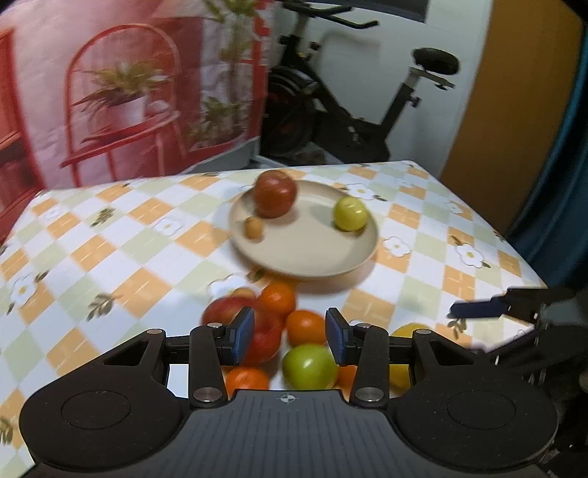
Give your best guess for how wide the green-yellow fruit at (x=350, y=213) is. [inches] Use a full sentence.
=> The real-world width of the green-yellow fruit at (x=350, y=213) is close to 1.9 inches.
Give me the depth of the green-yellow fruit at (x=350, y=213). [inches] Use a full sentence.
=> The green-yellow fruit at (x=350, y=213) is at a depth of 14.1 inches.
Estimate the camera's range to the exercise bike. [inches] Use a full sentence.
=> The exercise bike has a depth from the camera of 50.6 inches.
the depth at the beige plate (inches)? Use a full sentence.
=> Looking through the camera, the beige plate is about 13.9 inches away.
